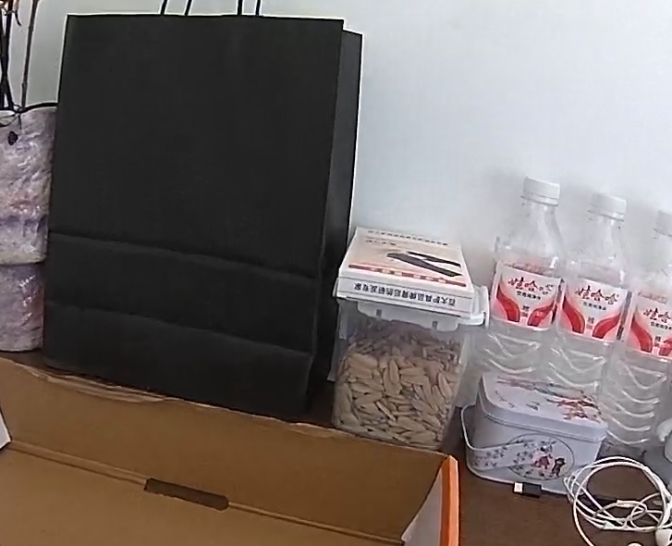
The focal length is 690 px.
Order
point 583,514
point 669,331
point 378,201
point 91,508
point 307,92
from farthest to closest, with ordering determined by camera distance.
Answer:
point 378,201
point 669,331
point 307,92
point 583,514
point 91,508

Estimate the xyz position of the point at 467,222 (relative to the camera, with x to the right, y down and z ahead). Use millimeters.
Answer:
(119, -48, 618)

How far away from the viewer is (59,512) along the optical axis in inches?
15.17

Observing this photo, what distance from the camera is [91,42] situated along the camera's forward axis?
1.777 ft

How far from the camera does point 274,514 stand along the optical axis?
1.378 ft

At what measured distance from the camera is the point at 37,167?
575 millimetres

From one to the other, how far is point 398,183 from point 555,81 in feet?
0.57

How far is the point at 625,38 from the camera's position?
55.8cm

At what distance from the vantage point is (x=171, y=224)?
0.56m

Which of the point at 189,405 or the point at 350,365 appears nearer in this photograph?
the point at 189,405

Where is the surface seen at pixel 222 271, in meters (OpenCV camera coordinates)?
(-0.091, -0.001, 0.552)

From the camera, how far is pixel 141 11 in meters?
0.63

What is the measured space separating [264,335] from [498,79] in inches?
12.07

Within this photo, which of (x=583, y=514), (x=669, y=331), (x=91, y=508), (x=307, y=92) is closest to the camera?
(x=91, y=508)

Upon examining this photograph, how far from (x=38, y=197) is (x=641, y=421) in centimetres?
58.1

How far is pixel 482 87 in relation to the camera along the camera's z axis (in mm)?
591

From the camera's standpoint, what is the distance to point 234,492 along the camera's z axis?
42.3cm

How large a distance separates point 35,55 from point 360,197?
1.211 ft

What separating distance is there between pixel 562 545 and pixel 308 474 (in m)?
0.19

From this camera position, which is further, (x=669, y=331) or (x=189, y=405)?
(x=669, y=331)

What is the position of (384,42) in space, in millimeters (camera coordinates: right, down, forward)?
(50, -209, 599)

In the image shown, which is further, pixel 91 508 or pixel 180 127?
pixel 180 127

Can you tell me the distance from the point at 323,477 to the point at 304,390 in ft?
0.49
